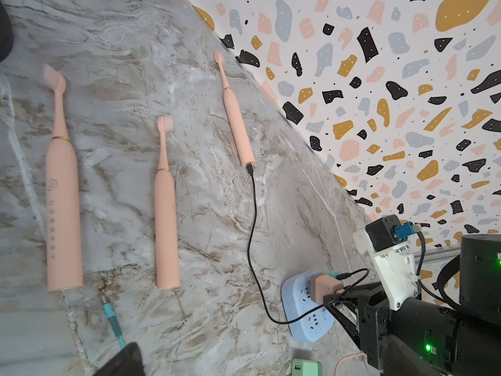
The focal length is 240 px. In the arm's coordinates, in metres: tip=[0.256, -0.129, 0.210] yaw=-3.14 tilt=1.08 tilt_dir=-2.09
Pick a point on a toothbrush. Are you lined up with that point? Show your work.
Toothbrush: pixel (64, 249)
Where the gripper would land, going straight down: (121, 338)
Gap right in the image ≈ -0.063 m
Gap up in the image ≈ 0.067 m
Image right, in the arm's axes = (cos(yaw), sin(yaw)) = (cos(-3.14), sin(-3.14)) = (-1.000, -0.002)
Image up, in the arm's axes = (-sin(yaw), cos(yaw)) = (0.002, -1.000)
Move = gap right * image right + gap up * image up = -0.063 * (-1.000, -0.002) + 0.067 * (0.002, -1.000) = (0.063, -0.067) m
Target = tip + move = (0.256, -0.129) + (0.063, -0.067) = (0.319, -0.196) m
Length of the move = sqrt(0.063^2 + (-0.067)^2) = 0.092 m
Lined up (within 0.02 m)? 0.092 >= 0.02, so no
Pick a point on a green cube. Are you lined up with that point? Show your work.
Green cube: pixel (306, 369)
Where the gripper would land, going straight down: (121, 338)
Gap right in the image ≈ 0.254 m
Gap up in the image ≈ -0.046 m
Image right, in the arm's axes = (cos(yaw), sin(yaw)) = (cos(-3.14), sin(-3.14)) = (-1.000, -0.002)
Image up, in the arm's axes = (-sin(yaw), cos(yaw)) = (0.002, -1.000)
Move = gap right * image right + gap up * image up = 0.254 * (-1.000, -0.002) + (-0.046) * (0.002, -1.000) = (-0.254, 0.045) m
Target = tip + move = (0.256, -0.129) + (-0.254, 0.045) = (0.002, -0.084) m
Length of the move = sqrt((-0.254)^2 + 0.045^2) = 0.258 m
Lined up (within 0.02 m)? 0.258 >= 0.02, so no
